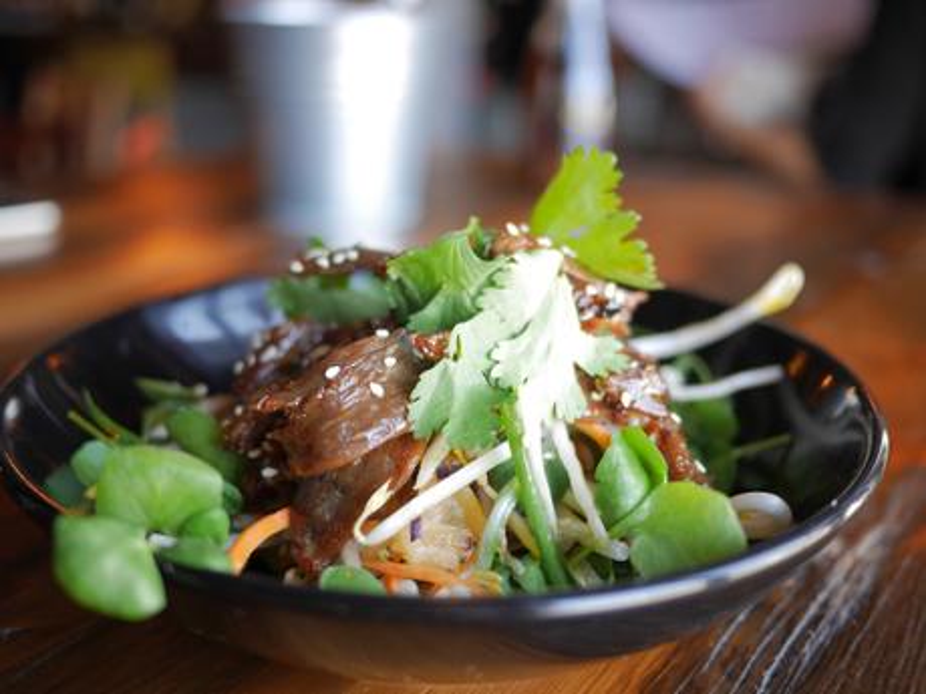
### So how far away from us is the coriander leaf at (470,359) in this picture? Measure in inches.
Approximately 11.3 in.

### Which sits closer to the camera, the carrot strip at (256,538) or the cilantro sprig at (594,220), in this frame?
The carrot strip.

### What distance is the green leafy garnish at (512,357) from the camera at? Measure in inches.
Approximately 11.4 in.

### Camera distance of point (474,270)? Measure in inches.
Approximately 11.8 in.

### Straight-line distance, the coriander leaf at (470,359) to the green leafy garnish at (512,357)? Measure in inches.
Approximately 0.3 in.

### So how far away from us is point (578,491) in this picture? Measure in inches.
Approximately 11.7 in.

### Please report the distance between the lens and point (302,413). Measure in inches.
Approximately 11.3 in.

